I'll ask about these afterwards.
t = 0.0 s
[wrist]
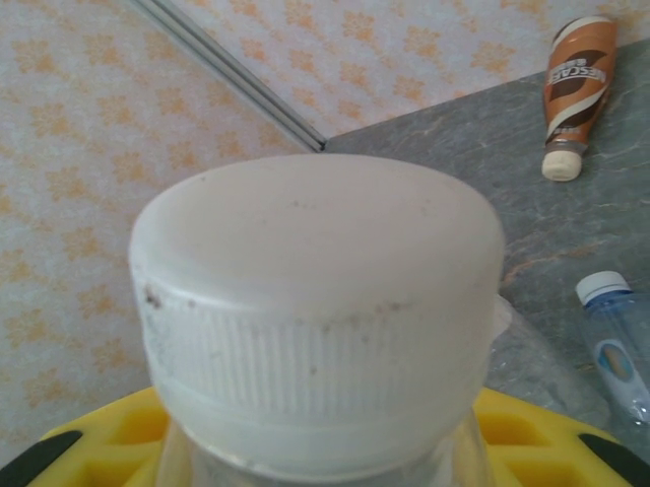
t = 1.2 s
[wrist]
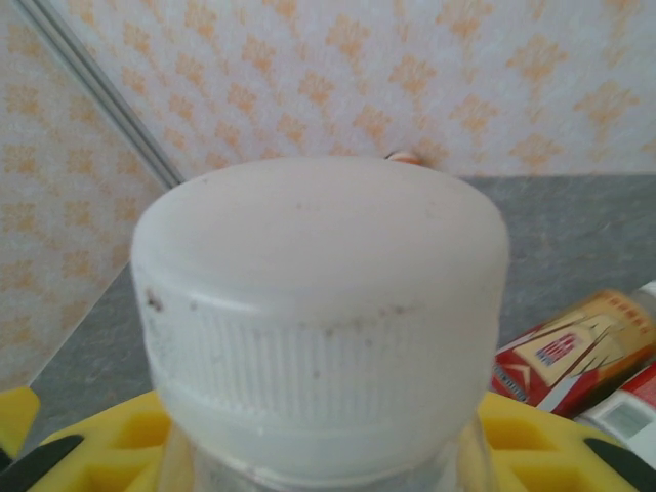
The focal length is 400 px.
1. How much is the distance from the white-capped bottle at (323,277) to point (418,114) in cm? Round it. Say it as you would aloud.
fifty-four centimetres
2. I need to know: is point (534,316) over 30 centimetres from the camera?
yep
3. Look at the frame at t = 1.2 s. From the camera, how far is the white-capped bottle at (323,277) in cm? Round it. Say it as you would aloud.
five centimetres
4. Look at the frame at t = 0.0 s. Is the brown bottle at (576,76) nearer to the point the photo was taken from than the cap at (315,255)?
nope
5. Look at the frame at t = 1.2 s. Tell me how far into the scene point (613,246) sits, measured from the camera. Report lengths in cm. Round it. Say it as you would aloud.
forty-three centimetres
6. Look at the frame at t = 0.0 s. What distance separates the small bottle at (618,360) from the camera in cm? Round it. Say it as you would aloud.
twenty-nine centimetres
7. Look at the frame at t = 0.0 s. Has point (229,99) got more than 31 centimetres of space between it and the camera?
yep
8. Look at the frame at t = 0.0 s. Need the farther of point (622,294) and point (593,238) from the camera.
point (593,238)
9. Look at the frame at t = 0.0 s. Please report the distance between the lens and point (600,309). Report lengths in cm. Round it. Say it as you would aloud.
twenty-nine centimetres
